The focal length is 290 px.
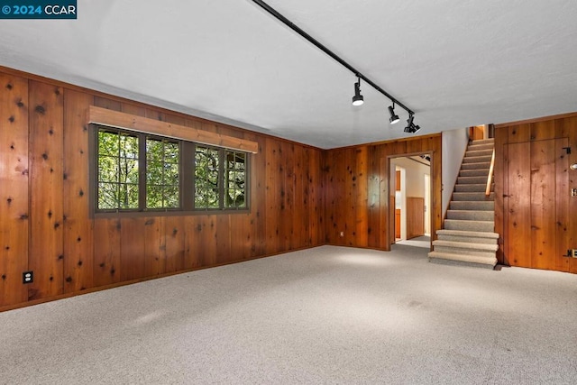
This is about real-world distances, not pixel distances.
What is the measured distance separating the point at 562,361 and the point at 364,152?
4936 millimetres

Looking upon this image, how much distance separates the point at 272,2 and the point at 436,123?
381 cm

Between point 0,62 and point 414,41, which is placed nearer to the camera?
point 414,41

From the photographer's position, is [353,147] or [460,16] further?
[353,147]

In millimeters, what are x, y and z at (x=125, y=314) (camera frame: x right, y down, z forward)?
(-1487, 1112, 2654)

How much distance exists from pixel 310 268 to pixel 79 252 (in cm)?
298

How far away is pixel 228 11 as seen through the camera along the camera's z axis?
6.26 ft

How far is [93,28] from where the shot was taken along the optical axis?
6.94ft

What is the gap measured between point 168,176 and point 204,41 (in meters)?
2.24

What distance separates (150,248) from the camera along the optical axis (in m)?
3.79

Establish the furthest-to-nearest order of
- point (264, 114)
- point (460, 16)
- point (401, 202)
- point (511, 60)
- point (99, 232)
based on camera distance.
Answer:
point (401, 202) > point (264, 114) > point (99, 232) > point (511, 60) > point (460, 16)

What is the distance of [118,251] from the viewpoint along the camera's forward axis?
3.49 metres

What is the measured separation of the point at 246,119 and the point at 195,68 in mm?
1761

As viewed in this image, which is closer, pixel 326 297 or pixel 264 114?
pixel 326 297

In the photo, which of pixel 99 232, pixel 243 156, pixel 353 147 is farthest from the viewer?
pixel 353 147

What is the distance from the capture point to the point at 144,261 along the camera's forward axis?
373 cm

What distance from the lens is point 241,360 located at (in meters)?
1.90

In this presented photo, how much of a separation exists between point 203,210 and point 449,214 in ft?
15.2

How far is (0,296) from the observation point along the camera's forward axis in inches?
107

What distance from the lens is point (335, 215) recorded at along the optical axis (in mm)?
6805

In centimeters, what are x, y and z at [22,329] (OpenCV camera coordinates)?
(-215, 111, 235)

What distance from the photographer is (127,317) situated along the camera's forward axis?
2574 mm

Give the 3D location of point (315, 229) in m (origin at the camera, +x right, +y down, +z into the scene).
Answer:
(0.61, 0.85, 6.68)
